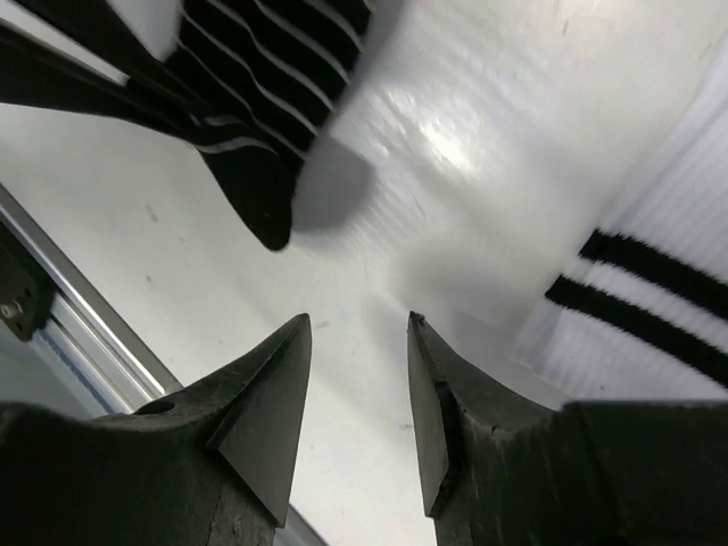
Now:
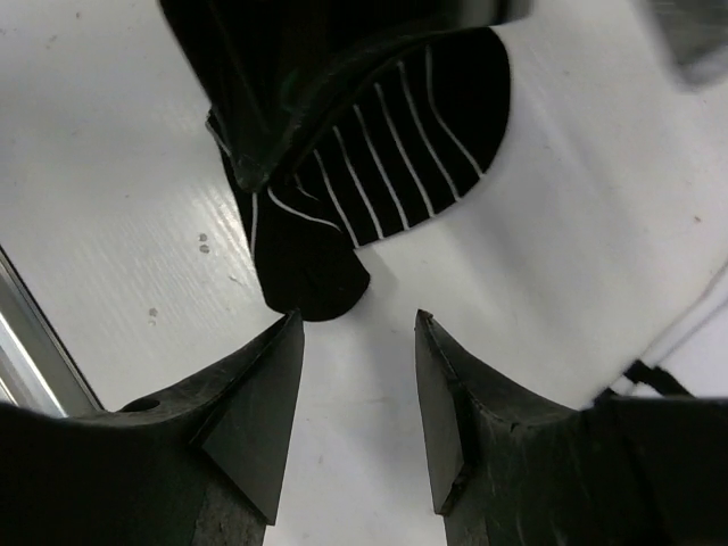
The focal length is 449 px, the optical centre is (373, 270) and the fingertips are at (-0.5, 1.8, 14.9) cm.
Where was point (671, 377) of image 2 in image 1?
[638, 243]
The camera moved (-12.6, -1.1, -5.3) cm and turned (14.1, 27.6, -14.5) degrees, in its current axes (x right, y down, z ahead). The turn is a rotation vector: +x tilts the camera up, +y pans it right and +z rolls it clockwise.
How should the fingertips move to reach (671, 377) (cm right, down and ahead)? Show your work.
Match in image 1: (638, 243)
Lens distortion: small
Without the rotation = (638, 243) rotated by (-14.1, -27.6, 14.5) degrees = (386, 386)
Disparity in x = 386 - 671 = -285 px
Pixels from centre = 386 - 373 = 13 px
Depth = (focal length * move right - pixels from centre * move ahead) / disparity = (449 * (-12.6) - 13 * (-5.3)) / (-285) = (-5657.4 - (-68.9)) / (-285) = -5588.5 / (-285) = 19.6 cm
Right of the camera ≈ 13.2 cm
Down from the camera ≈ 4.7 cm
From the fingertips = (right, down, depth) - fingertips = (13.2, 4.7, 19.6) - (-0.5, 1.8, 14.9) = (13.7, 2.9, 4.7) cm
Would closing now pinch that exact spot? no
